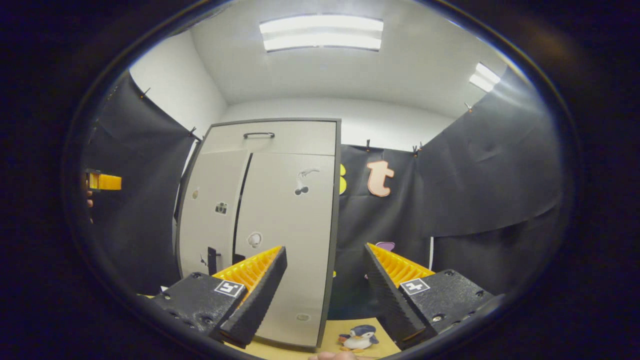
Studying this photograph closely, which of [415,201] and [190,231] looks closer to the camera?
[190,231]

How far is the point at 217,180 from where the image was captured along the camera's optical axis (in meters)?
0.47

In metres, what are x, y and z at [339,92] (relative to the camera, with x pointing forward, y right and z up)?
(1.821, 0.252, 1.397)

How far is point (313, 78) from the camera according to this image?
161.6cm

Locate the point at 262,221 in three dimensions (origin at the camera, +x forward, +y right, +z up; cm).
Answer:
(41.8, -16.4, -12.3)

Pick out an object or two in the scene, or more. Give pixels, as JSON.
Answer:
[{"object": "toy penguin", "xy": [358, 337]}, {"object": "black handles", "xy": [212, 258]}]

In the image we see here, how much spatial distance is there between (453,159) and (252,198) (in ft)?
3.12

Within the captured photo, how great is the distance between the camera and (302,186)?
45.8 centimetres

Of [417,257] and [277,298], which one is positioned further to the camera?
[417,257]

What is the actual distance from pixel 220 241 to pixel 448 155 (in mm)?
1123

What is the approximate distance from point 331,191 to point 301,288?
34.1cm

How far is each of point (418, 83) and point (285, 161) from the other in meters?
2.07

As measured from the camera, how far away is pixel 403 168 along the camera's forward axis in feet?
3.29

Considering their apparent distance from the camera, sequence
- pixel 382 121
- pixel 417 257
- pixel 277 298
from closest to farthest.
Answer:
pixel 277 298 < pixel 417 257 < pixel 382 121

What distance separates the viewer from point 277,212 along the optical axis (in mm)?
429

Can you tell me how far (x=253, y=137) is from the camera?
54.0 centimetres

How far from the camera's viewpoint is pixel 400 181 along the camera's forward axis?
978 millimetres

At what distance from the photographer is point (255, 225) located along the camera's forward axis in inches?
16.28
